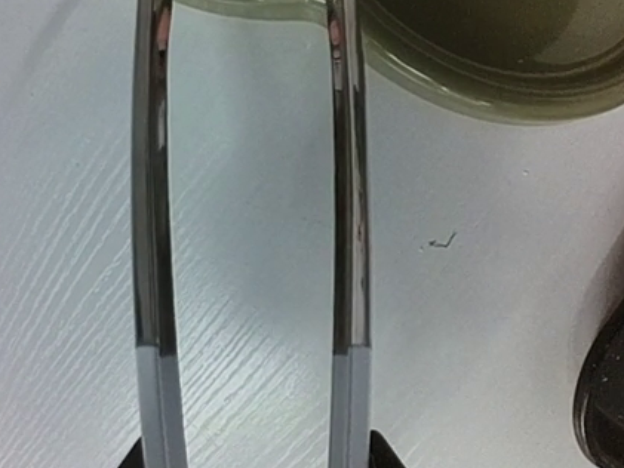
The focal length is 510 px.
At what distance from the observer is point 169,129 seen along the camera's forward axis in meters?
0.16

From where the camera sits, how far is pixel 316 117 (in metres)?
0.16

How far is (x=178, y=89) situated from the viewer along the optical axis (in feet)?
0.52

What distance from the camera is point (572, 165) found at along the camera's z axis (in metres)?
0.16

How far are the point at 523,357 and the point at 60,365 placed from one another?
172 millimetres

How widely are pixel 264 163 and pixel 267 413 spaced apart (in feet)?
0.29

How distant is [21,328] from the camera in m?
0.17

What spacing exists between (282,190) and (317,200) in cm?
1.2

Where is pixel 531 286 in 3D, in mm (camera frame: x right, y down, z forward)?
(77, 19, 167)

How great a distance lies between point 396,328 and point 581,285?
7.0cm

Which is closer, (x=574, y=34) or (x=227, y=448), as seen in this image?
(x=574, y=34)

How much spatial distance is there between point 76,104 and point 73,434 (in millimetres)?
129

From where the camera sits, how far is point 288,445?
17.6cm

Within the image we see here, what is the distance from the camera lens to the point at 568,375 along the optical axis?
172mm

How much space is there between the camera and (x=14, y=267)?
16.8 cm

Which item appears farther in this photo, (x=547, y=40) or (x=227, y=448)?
(x=227, y=448)

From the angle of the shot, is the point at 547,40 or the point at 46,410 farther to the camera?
the point at 46,410

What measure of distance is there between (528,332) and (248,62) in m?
0.13

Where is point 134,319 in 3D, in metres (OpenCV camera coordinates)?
(-0.060, 0.030, 0.166)

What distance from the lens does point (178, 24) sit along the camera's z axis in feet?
0.51

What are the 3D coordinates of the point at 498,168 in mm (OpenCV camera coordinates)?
(63, -21, 162)
